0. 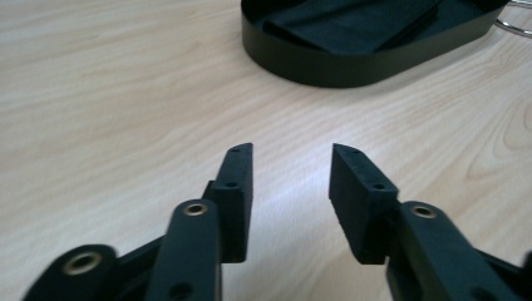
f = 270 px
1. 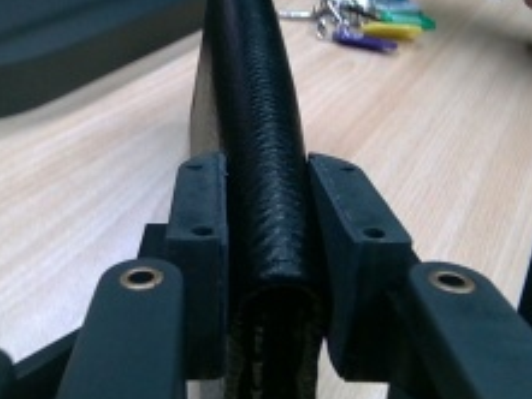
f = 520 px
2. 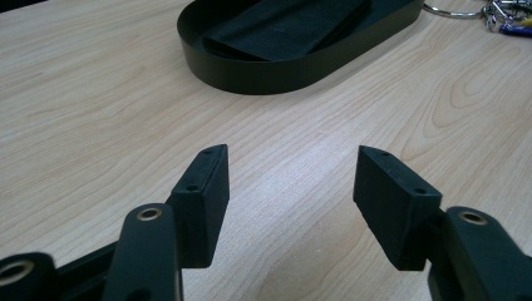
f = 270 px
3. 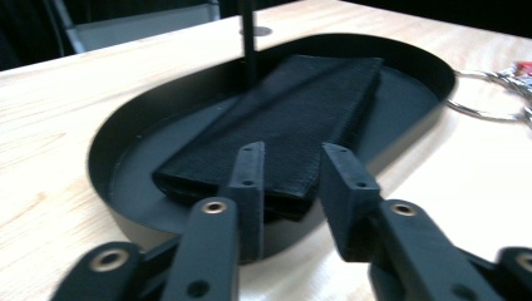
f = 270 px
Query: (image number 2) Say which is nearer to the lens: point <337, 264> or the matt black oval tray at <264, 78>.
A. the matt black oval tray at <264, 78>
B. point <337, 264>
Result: B. point <337, 264>
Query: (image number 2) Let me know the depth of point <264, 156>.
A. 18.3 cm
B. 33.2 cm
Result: A. 18.3 cm
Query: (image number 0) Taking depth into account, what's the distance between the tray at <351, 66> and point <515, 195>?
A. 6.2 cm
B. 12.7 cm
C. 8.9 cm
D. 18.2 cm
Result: B. 12.7 cm
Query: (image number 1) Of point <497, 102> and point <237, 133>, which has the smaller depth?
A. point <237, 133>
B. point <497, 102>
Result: A. point <237, 133>
